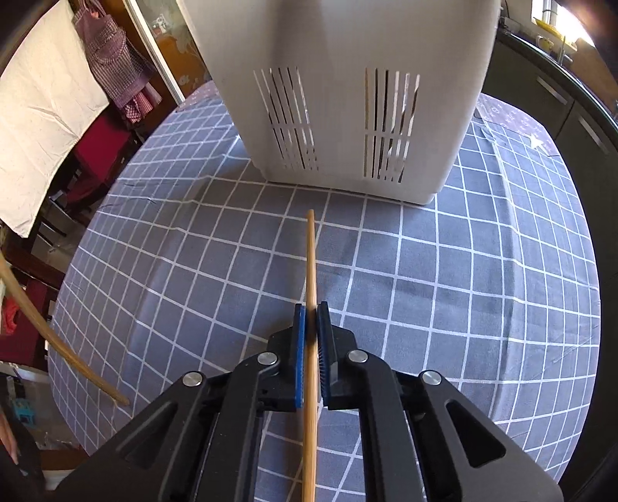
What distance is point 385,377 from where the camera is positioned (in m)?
0.065

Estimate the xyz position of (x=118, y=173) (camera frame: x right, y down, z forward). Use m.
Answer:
(-0.998, -0.429, 0.913)

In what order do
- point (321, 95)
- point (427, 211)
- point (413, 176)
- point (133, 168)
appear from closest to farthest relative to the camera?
point (321, 95)
point (413, 176)
point (427, 211)
point (133, 168)

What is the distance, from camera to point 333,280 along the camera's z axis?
0.454 ft

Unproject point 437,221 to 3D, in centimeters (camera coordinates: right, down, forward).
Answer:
(8.8, -2.3, 14.3)

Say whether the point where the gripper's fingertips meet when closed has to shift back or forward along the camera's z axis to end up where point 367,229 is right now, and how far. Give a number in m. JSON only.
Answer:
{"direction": "forward", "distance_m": 0.019}

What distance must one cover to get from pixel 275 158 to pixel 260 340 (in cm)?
11.6

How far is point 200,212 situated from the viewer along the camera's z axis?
17.9 cm

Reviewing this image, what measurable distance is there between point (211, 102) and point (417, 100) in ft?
1.013

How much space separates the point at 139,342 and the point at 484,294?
0.245 m

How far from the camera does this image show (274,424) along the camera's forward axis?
108 mm

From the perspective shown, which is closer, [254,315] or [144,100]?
[254,315]

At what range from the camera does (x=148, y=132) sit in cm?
103.2

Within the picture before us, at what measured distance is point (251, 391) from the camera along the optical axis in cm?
6.1

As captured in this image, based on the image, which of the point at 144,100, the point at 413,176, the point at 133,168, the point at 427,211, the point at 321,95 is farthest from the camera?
the point at 144,100

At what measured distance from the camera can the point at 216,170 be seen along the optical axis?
0.645ft

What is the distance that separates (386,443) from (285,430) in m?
0.090

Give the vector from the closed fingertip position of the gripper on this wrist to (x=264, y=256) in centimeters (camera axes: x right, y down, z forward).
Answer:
(-2.9, -3.5, 2.3)

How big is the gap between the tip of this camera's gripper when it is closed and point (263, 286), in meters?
0.036

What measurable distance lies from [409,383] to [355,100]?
118mm

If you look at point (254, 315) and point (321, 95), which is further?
point (254, 315)

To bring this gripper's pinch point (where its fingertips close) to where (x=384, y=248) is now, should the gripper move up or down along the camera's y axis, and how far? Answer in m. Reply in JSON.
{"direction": "up", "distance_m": 0.040}

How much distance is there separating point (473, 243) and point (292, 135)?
0.135 m

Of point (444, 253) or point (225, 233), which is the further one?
point (225, 233)

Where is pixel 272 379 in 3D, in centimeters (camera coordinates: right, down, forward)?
(-1.2, 4.2, 7.2)

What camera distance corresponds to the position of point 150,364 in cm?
13.2

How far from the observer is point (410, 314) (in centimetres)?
12.3
